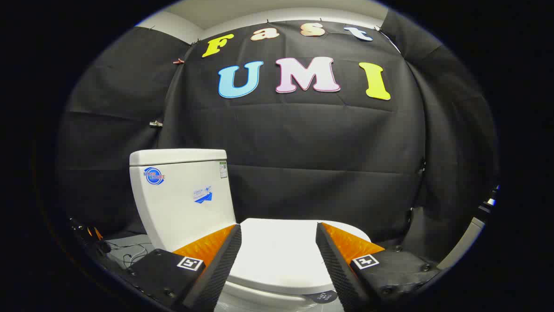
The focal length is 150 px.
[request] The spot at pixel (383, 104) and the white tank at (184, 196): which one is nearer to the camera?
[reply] The white tank at (184, 196).
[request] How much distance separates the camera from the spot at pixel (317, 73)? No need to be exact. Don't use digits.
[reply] Seven hundred twenty-three millimetres.
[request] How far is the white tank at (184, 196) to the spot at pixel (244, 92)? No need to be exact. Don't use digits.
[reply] Seven hundred twenty-seven millimetres.
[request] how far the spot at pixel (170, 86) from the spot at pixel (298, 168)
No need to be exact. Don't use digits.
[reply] One thousand one hundred sixty-one millimetres.
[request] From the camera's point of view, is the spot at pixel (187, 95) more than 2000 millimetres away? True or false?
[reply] False.
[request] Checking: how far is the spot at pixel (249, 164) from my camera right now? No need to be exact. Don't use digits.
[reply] Seven hundred ninety-four millimetres.
